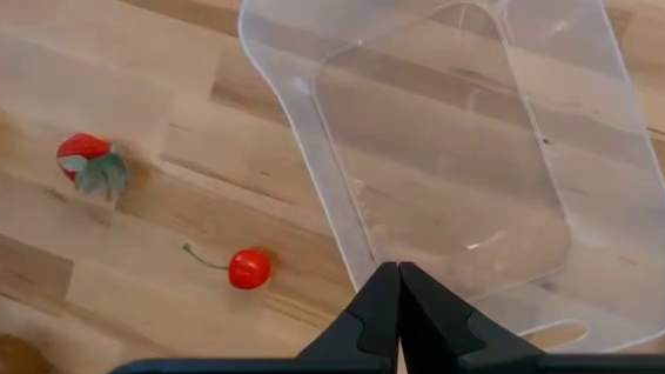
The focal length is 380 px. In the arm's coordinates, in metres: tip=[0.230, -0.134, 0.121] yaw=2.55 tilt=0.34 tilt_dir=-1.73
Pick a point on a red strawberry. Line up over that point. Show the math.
Red strawberry: pixel (89, 159)
Spot straight below the gripper: (412, 227)
Error right in the image ≈ -0.202 m
Error up in the image ≈ 0.045 m
Image right, in the arm's axes = (cos(yaw), sin(yaw)) = (cos(2.55), sin(2.55)) = (-0.830, 0.558)
Image up, in the arm's axes = (-sin(yaw), cos(yaw)) = (-0.558, -0.830)
Move = error right × image right + error up × image up = -0.202 × (-0.830, 0.558) + 0.045 × (-0.558, -0.830) = (0.143, -0.150) m
Goal = tip + move = (0.230, -0.134) + (0.143, -0.150) = (0.373, -0.284) m
Length of the move = √(0.143² + (-0.150)²) = 0.207 m
Lined up before moving (within 0.02 m)? 0.207 ≥ 0.02, so no
